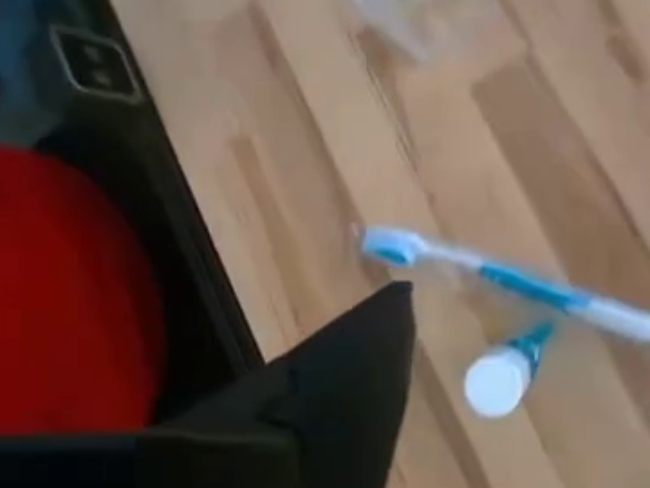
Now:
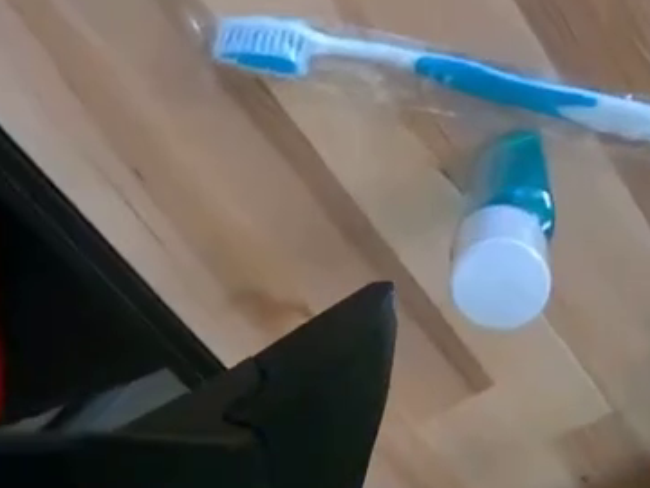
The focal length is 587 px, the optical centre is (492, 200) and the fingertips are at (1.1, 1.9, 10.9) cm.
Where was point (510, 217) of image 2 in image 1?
[512, 354]
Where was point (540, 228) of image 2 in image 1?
[529, 362]
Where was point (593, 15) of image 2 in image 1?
[594, 250]
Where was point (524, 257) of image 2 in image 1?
[514, 375]
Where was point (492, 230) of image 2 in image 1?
[497, 356]
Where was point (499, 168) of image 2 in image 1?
[520, 335]
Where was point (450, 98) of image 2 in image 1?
[497, 290]
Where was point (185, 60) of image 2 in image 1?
[344, 251]
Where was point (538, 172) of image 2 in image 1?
[539, 338]
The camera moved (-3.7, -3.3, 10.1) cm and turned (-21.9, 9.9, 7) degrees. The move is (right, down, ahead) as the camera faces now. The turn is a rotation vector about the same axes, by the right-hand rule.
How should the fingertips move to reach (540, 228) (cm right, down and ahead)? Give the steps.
Same point in image 1: (529, 362)
Lens distortion: small
Without the rotation = (529, 362) rotated by (21.9, -9.9, -7) degrees = (432, 134)
Shift in x = 432 - 540 = -108 px
Pixels from centre = 432 - 492 = -60 px
Depth = (focal length * move right - pixels from centre * move ahead) / shift = (587 * (-3.7) - (-60) * 10.1) / (-108) = (-2171.9 - (-606)) / (-108) = -1565.9 / (-108) = 14.5 cm
Right of the camera = (x - centre x) * depth / focal length = (540 - 492) * 14.5 / 587 = 1.2 cm
Down from the camera = (y - centre y) * depth / focal length = (228 - 200) * 14.5 / 587 = 0.7 cm
From the fingertips = (right, down, depth) - fingertips = (1.2, 0.7, 14.5) - (1.1, 1.9, 10.9) = (0.1, -1.2, 3.6) cm
Between the fingers? no
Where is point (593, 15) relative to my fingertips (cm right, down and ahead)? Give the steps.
Same point in image 1: (594, 250)
Lens distortion: small
Without the rotation = (594, 250) rotated by (21.9, -9.9, -7) degrees = (484, 14)
Shift in x = 484 - 593 = -109 px
Pixels from centre = 484 - 492 = -8 px
Depth = (focal length * move right - pixels from centre * move ahead) / shift = (587 * (-3.7) - (-8) * 10.1) / (-109) = (-2171.9 - (-80.8)) / (-109) = -2091.1 / (-109) = 19.2 cm
Right of the camera = (x - centre x) * depth / focal length = (593 - 492) * 19.2 / 587 = 3.3 cm
Down from the camera = (y - centre y) * depth / focal length = (15 - 200) * 19.2 / 587 = -6.1 cm
From the fingertips = (right, down, depth) - fingertips = (3.3, -6.1, 19.2) - (1.1, 1.9, 10.9) = (2.2, -8.0, 8.3) cm
Between the fingers? no
